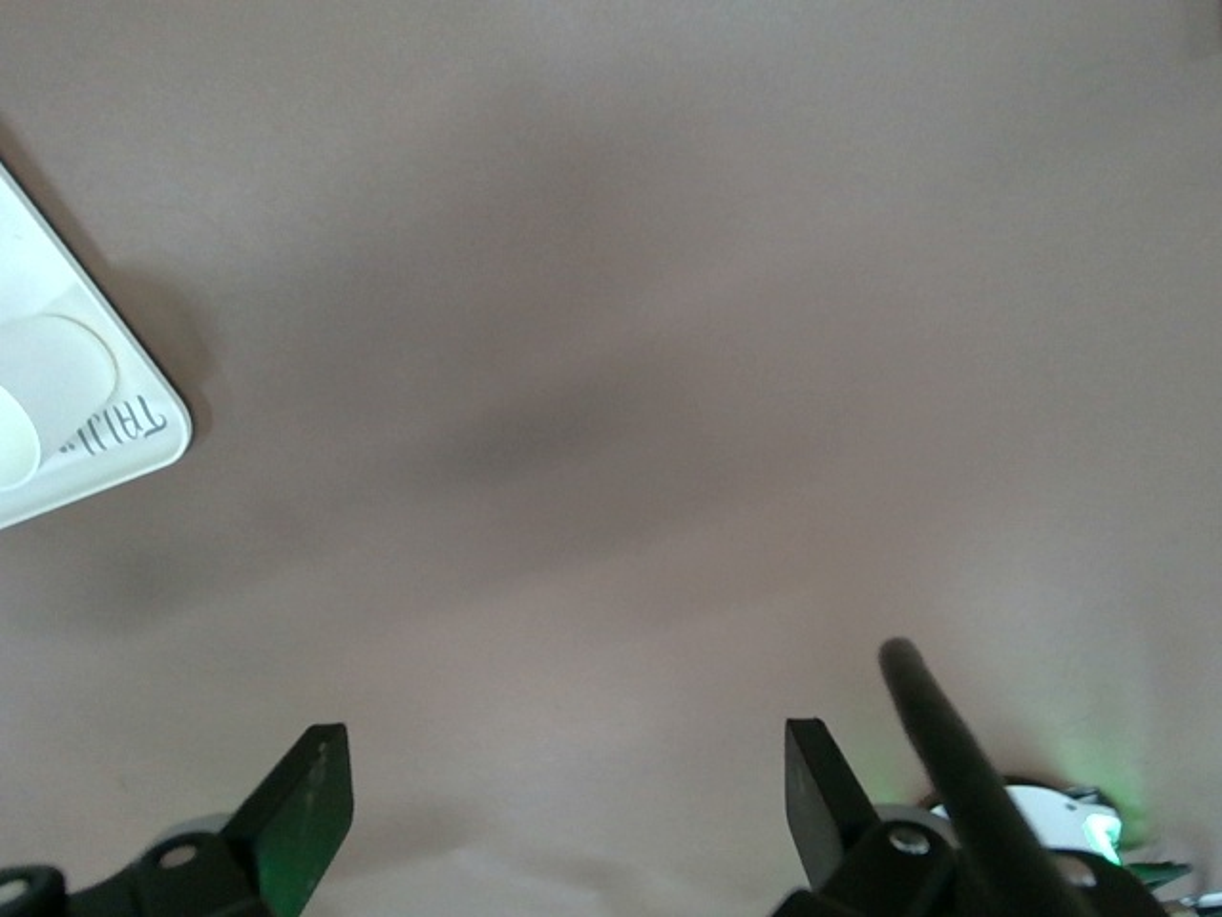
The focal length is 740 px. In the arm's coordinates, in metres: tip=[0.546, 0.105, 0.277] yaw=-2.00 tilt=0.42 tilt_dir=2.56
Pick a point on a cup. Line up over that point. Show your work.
Cup: at (58, 371)
Where the gripper would land: (623, 313)
Gap right in the image ≈ -0.294 m
Gap up in the image ≈ -0.018 m
Image right, in the arm's axes = (cos(yaw), sin(yaw)) = (cos(-2.00), sin(-2.00)) = (-0.416, -0.909)
Image up, in the arm's axes = (-sin(yaw), cos(yaw)) = (0.909, -0.416)
Move = gap right × image right + gap up × image up = -0.294 × (-0.416, -0.909) + (-0.018) × (0.909, -0.416) = (0.106, 0.275) m
Goal = tip + move = (0.546, 0.105) + (0.106, 0.275) = (0.652, 0.380) m
Distance to move = √(0.106² + 0.275²) = 0.295 m
Lined up already (within 0.02 m)? 0.295 ≥ 0.02, so no
